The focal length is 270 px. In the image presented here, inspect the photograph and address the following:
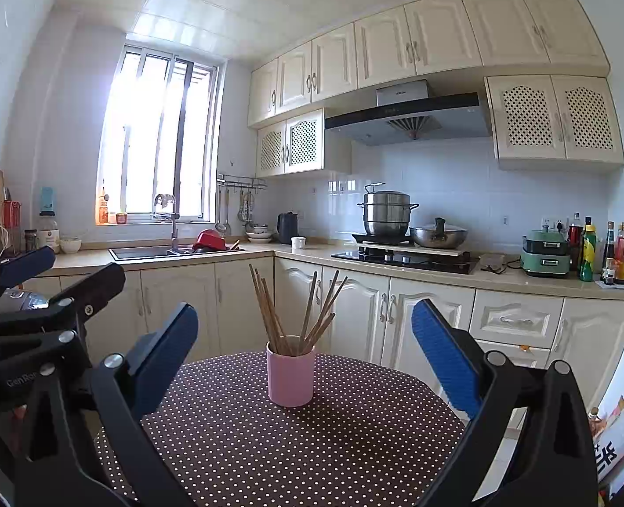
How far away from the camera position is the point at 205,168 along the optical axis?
6.489 ft

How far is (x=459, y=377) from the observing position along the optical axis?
0.258 feet

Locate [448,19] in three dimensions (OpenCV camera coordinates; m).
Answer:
(0.819, -1.320, 0.982)

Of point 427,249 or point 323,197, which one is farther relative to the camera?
point 323,197

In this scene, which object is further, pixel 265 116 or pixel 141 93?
pixel 265 116

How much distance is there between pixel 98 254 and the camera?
3.832ft

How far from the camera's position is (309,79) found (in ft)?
5.536

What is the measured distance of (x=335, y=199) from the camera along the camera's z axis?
209.5 centimetres

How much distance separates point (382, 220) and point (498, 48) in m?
1.200

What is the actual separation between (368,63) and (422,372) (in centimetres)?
177.5

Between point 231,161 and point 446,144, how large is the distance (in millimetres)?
1653

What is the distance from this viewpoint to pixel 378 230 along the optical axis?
141.1 cm

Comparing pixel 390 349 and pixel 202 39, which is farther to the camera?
pixel 202 39

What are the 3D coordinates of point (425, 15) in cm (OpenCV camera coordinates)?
(71.3, -141.1, 106.2)

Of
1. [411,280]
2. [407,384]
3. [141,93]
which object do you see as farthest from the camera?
[141,93]

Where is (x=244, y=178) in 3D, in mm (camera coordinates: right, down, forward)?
(-572, -634, 2200)

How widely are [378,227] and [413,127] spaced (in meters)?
0.624

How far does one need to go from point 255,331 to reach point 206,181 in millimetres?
1197

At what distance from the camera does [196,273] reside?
1370 millimetres

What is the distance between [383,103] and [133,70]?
1828 mm

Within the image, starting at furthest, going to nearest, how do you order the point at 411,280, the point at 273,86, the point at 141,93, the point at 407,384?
the point at 273,86, the point at 141,93, the point at 411,280, the point at 407,384

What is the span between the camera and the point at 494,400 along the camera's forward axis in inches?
2.13

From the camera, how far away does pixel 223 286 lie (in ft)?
4.976
